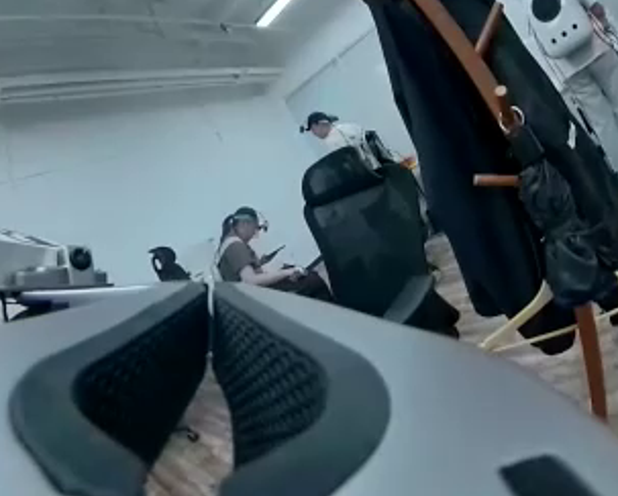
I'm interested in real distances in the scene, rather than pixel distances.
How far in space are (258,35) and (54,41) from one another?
281.0cm

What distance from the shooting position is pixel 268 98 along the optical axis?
430.3 cm

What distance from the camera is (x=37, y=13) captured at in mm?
1566

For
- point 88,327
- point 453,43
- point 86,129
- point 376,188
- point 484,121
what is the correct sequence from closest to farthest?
point 88,327 → point 453,43 → point 484,121 → point 376,188 → point 86,129

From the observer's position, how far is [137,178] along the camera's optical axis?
8.735ft

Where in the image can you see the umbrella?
(572,213)

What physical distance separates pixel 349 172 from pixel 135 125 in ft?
8.749

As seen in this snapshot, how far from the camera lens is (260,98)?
4.179 m

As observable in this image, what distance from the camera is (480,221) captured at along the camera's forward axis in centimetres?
58.1

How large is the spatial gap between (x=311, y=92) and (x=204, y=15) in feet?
6.098

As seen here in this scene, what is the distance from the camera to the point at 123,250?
2.496 m

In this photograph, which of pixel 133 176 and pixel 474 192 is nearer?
pixel 474 192

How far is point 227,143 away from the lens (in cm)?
358.9

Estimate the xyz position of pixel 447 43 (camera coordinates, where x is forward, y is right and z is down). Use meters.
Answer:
(0.442, 0.254, -0.313)

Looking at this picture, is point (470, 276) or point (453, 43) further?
point (470, 276)

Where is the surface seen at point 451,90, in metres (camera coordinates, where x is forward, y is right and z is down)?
(0.501, 0.268, -0.254)

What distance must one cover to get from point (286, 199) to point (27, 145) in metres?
3.120

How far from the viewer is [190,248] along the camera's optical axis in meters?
3.023
